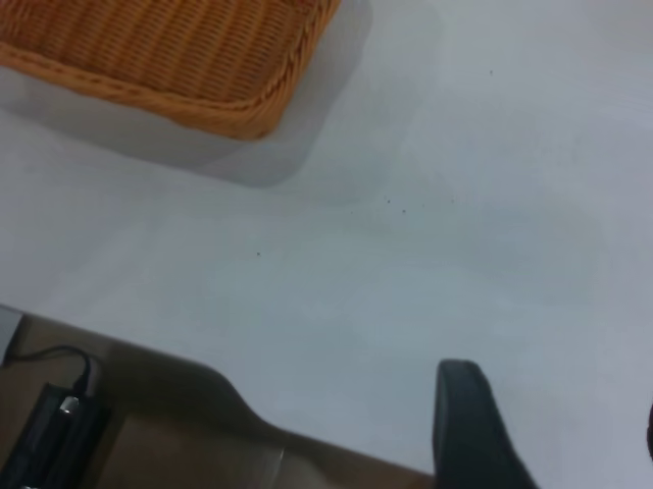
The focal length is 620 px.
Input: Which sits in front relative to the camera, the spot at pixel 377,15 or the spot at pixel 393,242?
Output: the spot at pixel 393,242
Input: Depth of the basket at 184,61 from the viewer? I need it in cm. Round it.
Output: 49 cm
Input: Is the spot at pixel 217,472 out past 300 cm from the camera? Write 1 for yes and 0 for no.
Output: 0
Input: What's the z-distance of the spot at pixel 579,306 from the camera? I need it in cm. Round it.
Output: 42 cm
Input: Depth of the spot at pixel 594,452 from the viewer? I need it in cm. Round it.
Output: 39 cm
